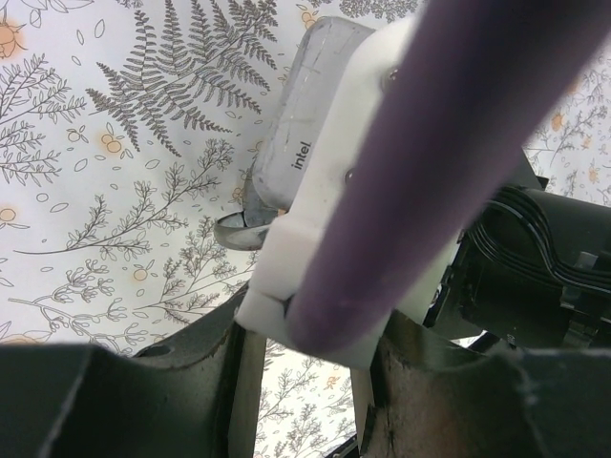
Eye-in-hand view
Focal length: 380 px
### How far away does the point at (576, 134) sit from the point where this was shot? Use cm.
46.6 centimetres

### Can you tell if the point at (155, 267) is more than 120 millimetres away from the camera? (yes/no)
yes

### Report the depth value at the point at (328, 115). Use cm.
7.1 centimetres

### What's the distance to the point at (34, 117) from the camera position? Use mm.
236 millimetres

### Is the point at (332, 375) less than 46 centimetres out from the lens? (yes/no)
yes

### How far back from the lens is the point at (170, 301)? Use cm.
28.8 centimetres

